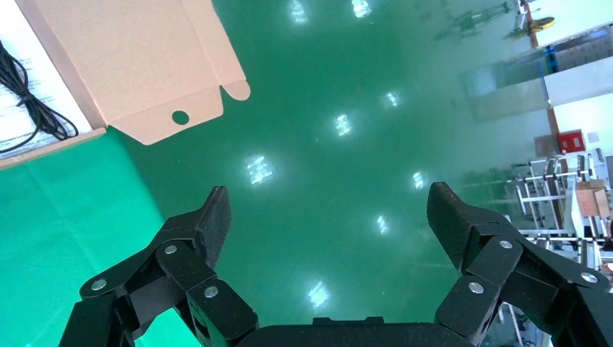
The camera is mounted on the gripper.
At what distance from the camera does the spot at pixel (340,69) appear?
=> 0.771 metres.
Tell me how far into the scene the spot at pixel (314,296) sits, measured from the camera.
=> 0.601 metres.
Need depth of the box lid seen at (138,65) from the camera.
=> 0.425 metres.
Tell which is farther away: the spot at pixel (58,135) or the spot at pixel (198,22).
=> The spot at pixel (198,22).
